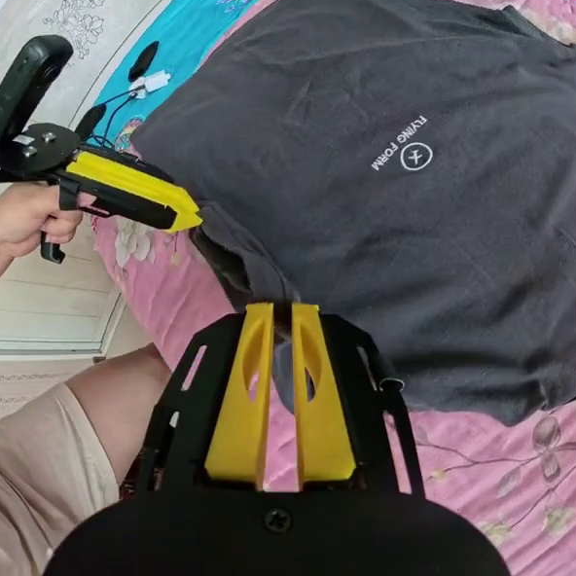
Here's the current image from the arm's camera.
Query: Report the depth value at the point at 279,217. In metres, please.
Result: 0.24
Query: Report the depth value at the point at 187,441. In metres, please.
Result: 0.06
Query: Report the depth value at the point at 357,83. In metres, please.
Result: 0.23
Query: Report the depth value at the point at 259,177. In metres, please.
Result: 0.26
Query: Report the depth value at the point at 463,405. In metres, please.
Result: 0.16
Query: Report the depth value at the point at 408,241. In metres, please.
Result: 0.19
